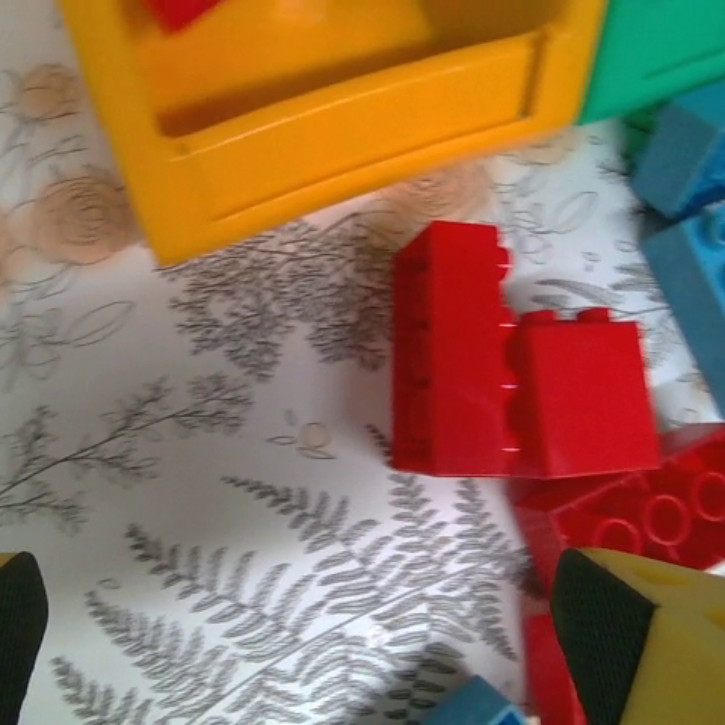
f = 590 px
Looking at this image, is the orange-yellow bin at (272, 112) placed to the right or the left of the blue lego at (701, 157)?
Left.
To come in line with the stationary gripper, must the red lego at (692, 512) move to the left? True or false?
True.
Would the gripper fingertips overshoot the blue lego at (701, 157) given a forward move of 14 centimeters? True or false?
True.
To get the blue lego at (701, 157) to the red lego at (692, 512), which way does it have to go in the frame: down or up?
Down.
